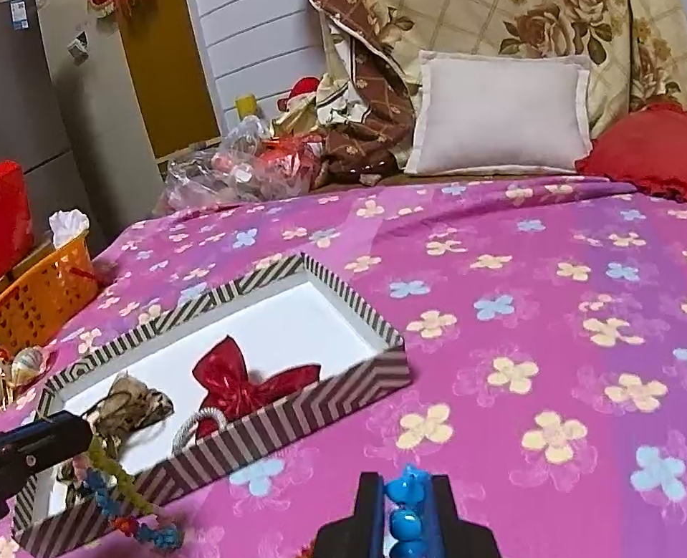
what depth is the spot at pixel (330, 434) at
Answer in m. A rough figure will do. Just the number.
0.28

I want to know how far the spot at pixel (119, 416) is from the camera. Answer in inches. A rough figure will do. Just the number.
13

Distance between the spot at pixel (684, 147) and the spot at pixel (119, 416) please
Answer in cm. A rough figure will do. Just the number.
88

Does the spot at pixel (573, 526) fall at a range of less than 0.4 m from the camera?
yep

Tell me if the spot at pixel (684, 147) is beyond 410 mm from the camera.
yep

